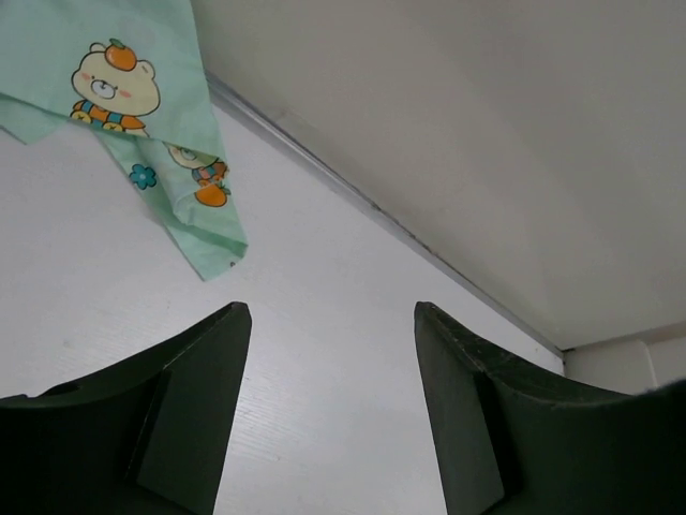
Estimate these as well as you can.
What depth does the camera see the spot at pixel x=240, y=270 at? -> 42.3 cm.
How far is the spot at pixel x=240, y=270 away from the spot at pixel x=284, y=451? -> 17.8 cm.
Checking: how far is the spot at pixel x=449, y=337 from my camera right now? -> 10.3 cm.
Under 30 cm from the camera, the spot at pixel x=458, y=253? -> No.
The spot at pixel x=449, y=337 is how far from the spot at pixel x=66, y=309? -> 31.4 cm.
